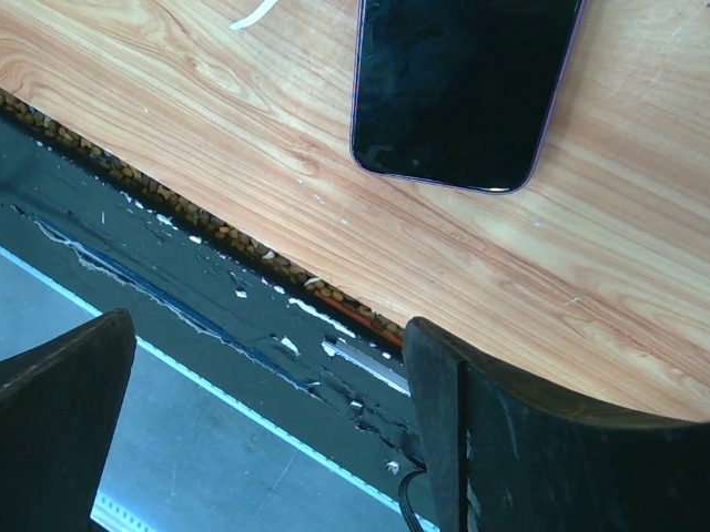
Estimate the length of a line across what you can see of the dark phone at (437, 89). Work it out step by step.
Actual size ≈ 7.0 cm
Edges: (355, 84), (554, 97)
Apparent size = sqrt((554 - 355)^2 + (97 - 84)^2) = 199 px
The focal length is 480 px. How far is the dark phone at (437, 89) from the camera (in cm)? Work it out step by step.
Depth = focal length * actual size / apparent size = 480 * 7.0 / 199 = 16.9 cm
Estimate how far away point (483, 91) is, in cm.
16.7
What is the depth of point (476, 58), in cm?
16.3
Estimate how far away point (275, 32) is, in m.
0.20
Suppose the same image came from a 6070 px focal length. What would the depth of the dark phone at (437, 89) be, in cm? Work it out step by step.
Depth = focal length * actual size / apparent size = 6070 * 7.0 / 199 = 213.5 cm
